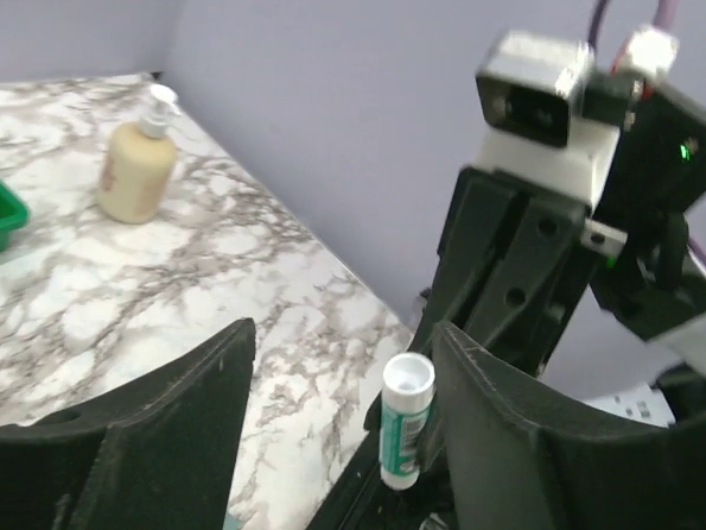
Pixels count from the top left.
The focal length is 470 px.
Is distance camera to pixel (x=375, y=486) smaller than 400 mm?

No

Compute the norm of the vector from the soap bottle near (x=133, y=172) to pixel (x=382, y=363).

It's about 437 mm.

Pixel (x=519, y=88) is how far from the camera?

Approximately 184 mm.

